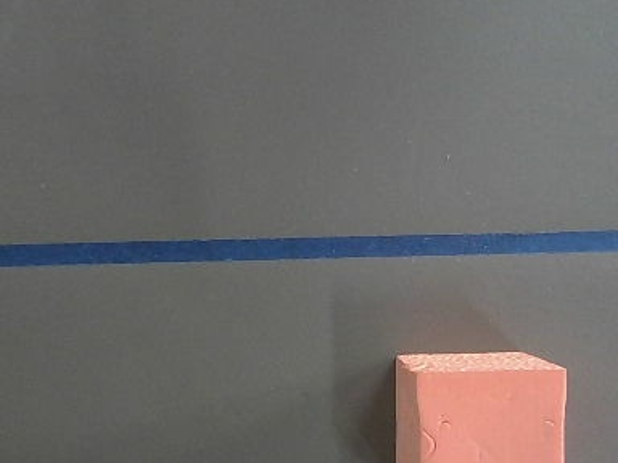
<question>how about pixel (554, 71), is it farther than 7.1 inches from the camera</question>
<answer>Yes.</answer>
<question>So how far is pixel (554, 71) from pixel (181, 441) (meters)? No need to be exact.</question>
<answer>About 0.24 meters.</answer>
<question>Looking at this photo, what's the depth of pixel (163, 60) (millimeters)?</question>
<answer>About 349 millimeters.</answer>
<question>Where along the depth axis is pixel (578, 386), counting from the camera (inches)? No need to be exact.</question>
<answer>About 13 inches.</answer>
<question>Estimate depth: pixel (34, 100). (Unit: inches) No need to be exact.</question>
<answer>About 14 inches.</answer>
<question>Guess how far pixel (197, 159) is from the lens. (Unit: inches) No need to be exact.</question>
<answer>About 14 inches.</answer>
